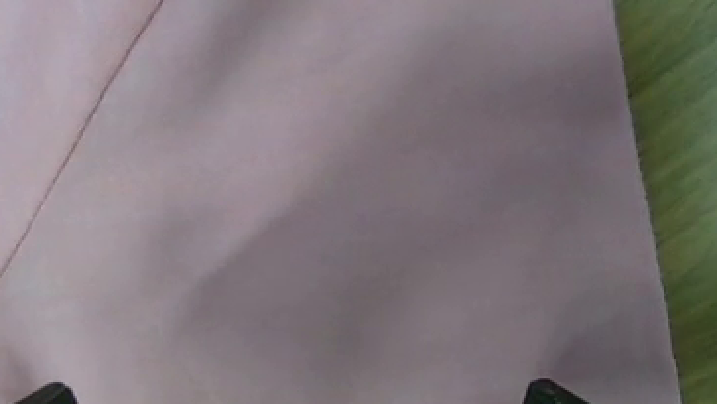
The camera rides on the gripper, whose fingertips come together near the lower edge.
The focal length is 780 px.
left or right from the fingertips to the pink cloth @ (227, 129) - left
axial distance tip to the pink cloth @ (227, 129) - 44 mm
